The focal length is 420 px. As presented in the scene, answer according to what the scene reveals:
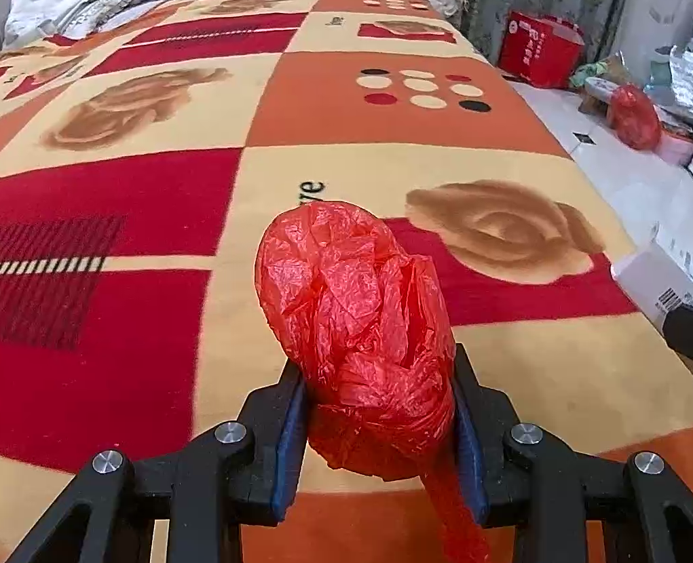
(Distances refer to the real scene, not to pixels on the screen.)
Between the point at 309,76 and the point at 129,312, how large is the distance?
346 mm

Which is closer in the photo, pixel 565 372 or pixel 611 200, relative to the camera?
pixel 565 372

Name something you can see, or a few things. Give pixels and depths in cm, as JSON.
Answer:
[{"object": "crumpled red plastic bag", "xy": [363, 336], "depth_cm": 9.5}]

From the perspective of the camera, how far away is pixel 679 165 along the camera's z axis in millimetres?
1422

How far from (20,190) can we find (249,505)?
37.2 centimetres

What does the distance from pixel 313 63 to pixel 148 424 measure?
45.2cm

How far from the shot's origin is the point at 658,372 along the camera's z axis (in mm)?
191

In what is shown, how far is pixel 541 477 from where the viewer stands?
65mm

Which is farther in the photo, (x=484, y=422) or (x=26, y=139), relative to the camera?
(x=26, y=139)

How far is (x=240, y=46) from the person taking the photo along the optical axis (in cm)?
52.1

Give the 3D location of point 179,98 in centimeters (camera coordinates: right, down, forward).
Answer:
(-18.4, -19.4, 39.6)

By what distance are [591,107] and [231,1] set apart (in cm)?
170.0

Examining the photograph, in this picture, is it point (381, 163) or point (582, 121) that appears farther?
point (582, 121)

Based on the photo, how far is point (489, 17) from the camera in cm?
176.5

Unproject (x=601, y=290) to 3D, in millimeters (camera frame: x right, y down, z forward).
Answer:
(163, 8, 234)

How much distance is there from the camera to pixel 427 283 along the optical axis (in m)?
0.106

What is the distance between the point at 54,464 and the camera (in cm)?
14.9

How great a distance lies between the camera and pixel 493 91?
43.9 centimetres
